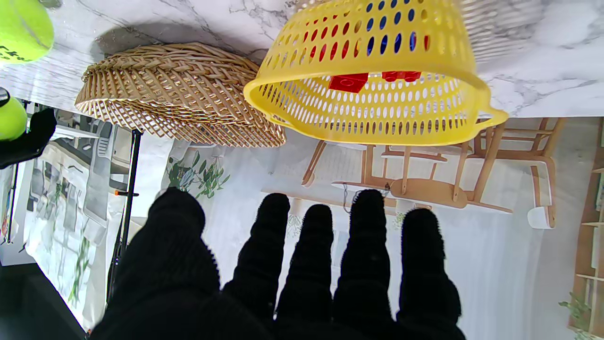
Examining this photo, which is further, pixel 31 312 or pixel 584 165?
pixel 31 312

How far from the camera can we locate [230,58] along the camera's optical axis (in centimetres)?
25.9

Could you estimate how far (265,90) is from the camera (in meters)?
0.217

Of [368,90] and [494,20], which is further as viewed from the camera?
[368,90]

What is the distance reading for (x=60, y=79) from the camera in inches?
18.25

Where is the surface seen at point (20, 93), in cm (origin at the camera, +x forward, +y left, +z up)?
(63.1, 69.2, 21.9)

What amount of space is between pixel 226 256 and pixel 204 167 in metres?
0.358

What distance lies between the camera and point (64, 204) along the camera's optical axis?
1995 mm

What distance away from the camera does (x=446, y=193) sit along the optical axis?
2.085ft

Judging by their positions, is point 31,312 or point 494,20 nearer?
point 494,20

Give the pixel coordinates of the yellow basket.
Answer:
[378, 89]

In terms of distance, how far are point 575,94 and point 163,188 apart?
1.216 m

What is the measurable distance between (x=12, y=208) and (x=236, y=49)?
4047 mm

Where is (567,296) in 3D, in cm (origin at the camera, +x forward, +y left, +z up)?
(53.2, -57.3, -24.4)

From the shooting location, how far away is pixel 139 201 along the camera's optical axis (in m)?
1.180

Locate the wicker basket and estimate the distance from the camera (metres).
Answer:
(180, 91), 0.243 metres

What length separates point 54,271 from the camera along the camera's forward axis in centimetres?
203.7

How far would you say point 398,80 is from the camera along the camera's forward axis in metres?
0.254

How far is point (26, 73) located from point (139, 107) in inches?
9.17
